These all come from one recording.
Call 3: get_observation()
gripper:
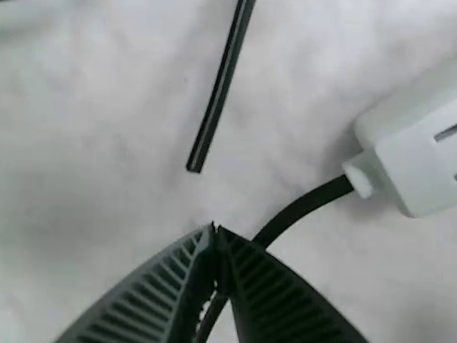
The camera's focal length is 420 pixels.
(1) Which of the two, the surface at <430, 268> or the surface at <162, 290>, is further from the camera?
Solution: the surface at <430, 268>
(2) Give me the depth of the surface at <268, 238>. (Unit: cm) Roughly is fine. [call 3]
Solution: 13 cm
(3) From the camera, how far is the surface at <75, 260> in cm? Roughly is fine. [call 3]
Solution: 14 cm
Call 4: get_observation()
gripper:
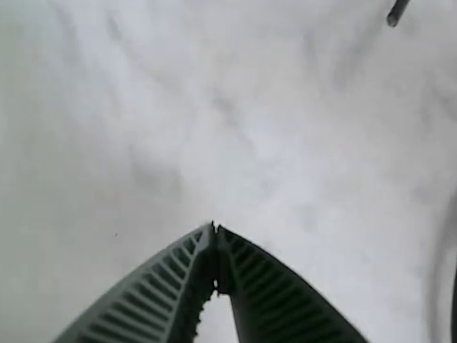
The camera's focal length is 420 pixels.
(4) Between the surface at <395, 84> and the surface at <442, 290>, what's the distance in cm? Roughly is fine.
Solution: 8 cm
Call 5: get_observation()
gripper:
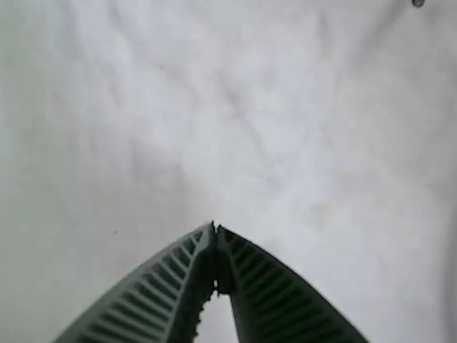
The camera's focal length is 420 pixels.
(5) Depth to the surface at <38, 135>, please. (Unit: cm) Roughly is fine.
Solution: 17 cm
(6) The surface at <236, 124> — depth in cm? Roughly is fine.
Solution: 15 cm
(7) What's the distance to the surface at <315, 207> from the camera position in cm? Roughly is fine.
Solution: 15 cm
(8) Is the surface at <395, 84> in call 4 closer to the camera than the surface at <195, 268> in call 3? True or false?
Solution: false
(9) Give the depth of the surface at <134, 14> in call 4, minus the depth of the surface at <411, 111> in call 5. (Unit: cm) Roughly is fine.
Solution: 3 cm
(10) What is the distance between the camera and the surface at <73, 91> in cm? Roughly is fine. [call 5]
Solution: 16 cm
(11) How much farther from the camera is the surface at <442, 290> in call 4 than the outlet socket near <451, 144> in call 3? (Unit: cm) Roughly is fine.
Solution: 5 cm
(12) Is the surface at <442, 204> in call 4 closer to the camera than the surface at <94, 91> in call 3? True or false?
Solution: false
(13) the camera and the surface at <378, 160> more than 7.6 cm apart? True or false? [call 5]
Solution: true
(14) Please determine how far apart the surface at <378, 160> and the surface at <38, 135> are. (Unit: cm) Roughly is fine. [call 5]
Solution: 13 cm
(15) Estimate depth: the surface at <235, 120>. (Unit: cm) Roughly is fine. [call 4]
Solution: 16 cm
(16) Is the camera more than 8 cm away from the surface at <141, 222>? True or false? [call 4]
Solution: true
